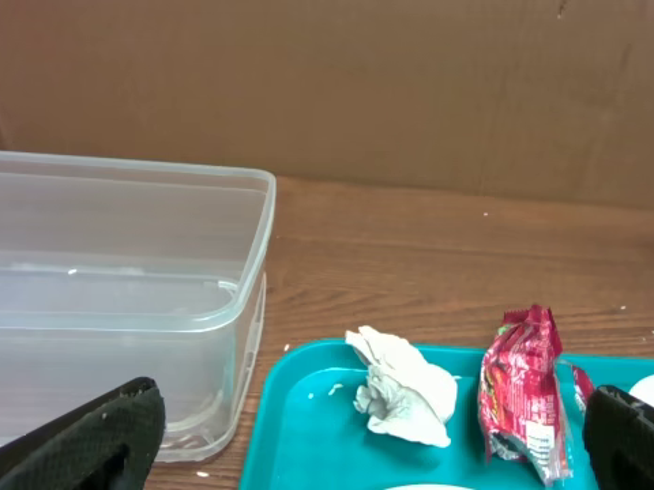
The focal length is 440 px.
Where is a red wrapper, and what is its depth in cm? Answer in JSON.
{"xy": [521, 413], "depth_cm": 28.3}
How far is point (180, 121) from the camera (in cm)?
57.3
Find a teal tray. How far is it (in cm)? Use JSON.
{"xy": [315, 449], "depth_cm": 26.1}
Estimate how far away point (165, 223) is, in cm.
35.8
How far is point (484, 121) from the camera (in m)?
0.58
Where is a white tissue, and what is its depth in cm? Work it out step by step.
Position in the image: (406, 396)
Edge pixels: (387, 434), (408, 343)
Apparent span = sqrt((408 - 387)^2 + (434 - 343)^2) = 93 px
Real span: about 5.6 cm
Distance from the camera = focal length * real span / apparent span = 440 * 5.6 / 93 = 26.5 cm
